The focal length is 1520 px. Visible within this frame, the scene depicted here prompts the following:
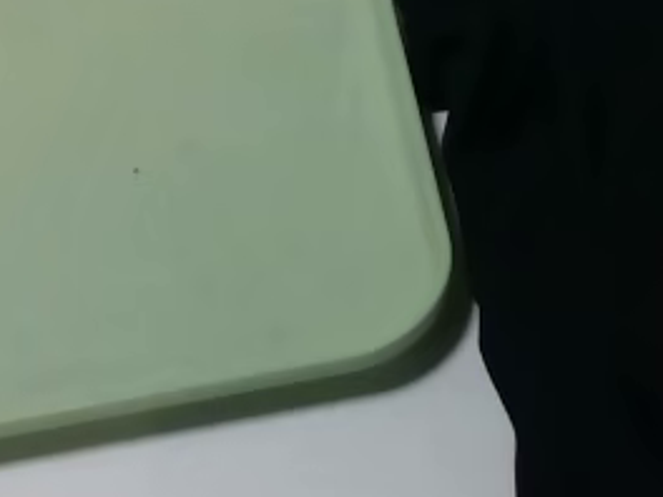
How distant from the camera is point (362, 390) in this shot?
41.3 centimetres

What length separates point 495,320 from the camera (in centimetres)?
41.6

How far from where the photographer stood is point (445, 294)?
425 millimetres

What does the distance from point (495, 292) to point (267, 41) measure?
4.61 inches

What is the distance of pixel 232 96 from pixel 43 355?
3.96 inches

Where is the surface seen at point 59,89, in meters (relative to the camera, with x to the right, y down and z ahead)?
(-0.082, -0.048, 0.479)

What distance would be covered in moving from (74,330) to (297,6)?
0.429 feet

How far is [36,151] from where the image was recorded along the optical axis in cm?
46.6

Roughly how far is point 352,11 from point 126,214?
0.099 meters

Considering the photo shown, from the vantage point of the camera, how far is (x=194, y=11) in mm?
491

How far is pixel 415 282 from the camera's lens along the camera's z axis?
1.394 feet

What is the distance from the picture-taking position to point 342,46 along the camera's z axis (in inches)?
18.81

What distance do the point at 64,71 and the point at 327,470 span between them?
0.527ft

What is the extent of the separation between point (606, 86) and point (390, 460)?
0.433 ft

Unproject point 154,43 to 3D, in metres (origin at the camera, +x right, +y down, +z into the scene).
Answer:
(-0.054, -0.063, 0.485)

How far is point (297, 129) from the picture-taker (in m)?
0.461

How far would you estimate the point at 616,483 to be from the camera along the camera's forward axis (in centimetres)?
38.4

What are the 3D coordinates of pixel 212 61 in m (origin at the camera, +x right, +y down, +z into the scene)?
(-0.036, -0.057, 0.479)
